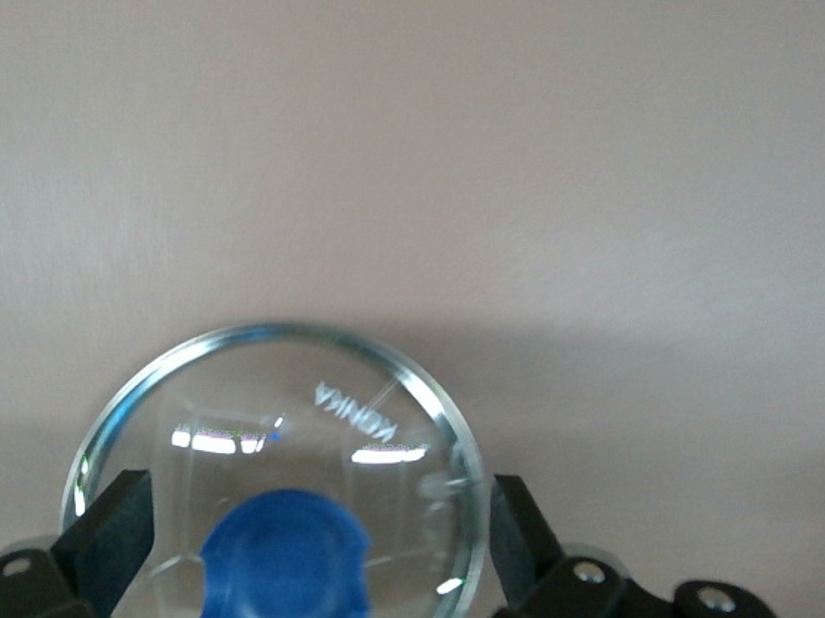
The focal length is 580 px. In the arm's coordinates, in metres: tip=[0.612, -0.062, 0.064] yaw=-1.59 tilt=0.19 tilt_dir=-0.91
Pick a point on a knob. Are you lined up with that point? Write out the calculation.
Knob: pixel (287, 574)
Spot straight below the gripper: (306, 445)
Error right in the picture ≈ -0.009 m
Error up in the picture ≈ -0.028 m
Picture right, in the arm's axes = (cos(yaw), sin(yaw)) = (cos(-1.59), sin(-1.59)) = (-0.019, -1.000)
Picture up, in the arm's axes = (-sin(yaw), cos(yaw)) = (1.000, -0.019)
Move = error right × picture right + error up × picture up = -0.009 × (-0.019, -1.000) + (-0.028) × (1.000, -0.019) = (-0.028, 0.010) m
New position = tip + move = (0.612, -0.062) + (-0.028, 0.010) = (0.584, -0.052) m
Distance to move = √((-0.028)² + 0.010²) = 0.030 m
Lined up (within 0.02 m)? 0.030 ≥ 0.02, so no
